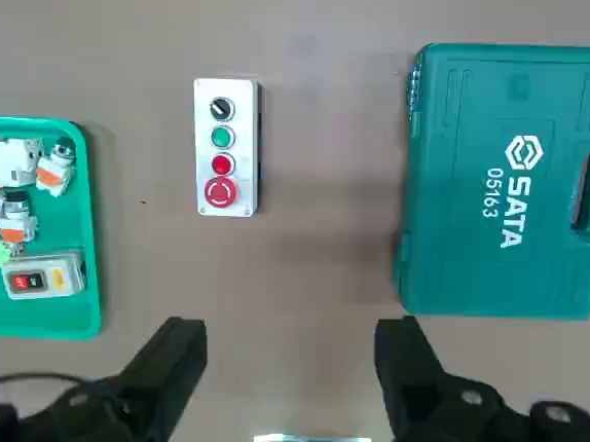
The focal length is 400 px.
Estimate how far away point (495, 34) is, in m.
0.512
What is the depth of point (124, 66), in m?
0.537
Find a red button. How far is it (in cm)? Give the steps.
Location: (220, 190)
Edge pixels: (206, 199), (234, 185)
Apparent size = sqrt((234 - 206)**2 + (199 - 185)**2) = 31 px
Real size ~ 4.0 cm
Distance = focal length * real size / apparent size = 400 * 4.0 / 31 = 51.6 cm
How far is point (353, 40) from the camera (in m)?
0.520
